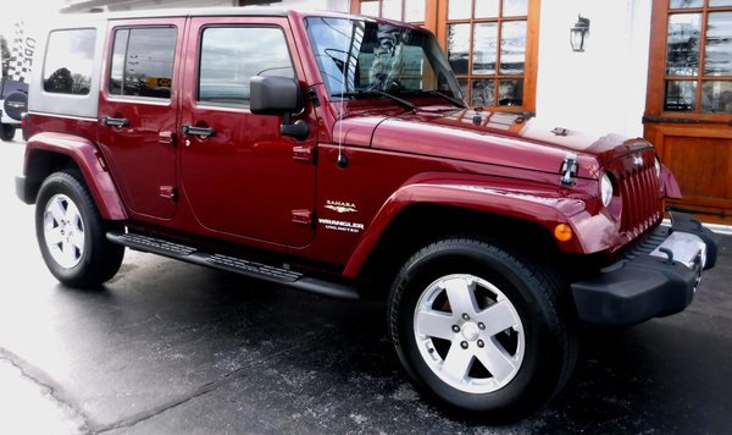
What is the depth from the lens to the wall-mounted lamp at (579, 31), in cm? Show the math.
Edge pixels: (583, 16), (574, 52)
Real size parallel to the image plane ≈ 37.8 cm
Apparent size = √((583 − 574)² + (52 − 16)²) = 37 px
Focal length ≈ 670 px
Distance = focal length × real size ÷ apparent size = 670 × 37.8 ÷ 37 = 684.5 cm
